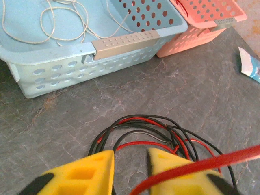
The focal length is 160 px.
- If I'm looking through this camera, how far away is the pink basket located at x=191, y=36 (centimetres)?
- 25.5 cm.
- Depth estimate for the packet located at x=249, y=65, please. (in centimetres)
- 38.3 cm.
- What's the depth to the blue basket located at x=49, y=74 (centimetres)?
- 14.5 cm.
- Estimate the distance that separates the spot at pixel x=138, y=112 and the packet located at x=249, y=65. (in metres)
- 0.340 m.
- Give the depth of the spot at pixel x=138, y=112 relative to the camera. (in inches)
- 8.6 in.
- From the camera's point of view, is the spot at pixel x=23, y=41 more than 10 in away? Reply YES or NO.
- NO.
